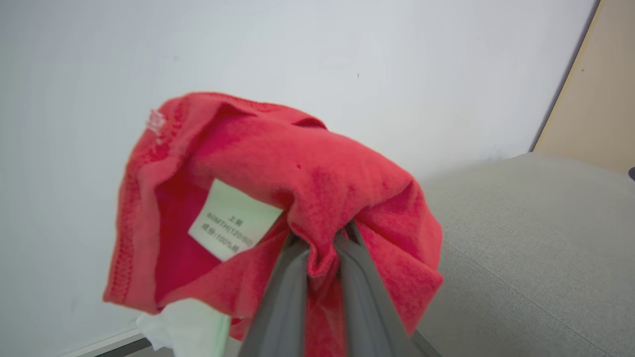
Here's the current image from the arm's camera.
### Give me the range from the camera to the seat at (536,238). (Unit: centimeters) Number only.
46.3

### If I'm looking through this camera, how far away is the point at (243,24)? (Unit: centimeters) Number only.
38.5

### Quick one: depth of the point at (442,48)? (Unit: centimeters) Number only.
64.9

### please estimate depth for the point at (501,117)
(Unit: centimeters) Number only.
102.7

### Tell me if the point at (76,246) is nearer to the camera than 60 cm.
yes

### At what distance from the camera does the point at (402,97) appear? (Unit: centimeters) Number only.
65.5

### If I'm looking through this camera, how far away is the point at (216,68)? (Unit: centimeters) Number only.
39.1

